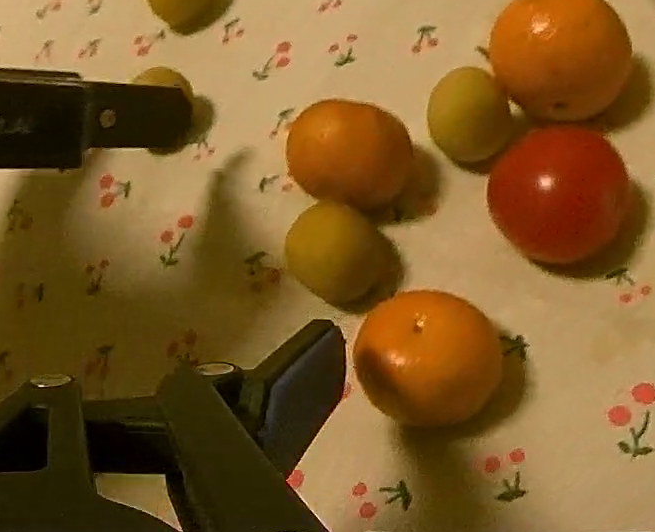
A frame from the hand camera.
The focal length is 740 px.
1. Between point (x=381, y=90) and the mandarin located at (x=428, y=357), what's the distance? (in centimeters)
10.7 cm
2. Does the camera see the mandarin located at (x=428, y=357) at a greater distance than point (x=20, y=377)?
No
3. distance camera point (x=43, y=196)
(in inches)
10.8 in
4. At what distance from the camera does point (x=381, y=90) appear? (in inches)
9.5 in
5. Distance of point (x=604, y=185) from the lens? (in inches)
6.8 in
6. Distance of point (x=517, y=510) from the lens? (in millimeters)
166 mm
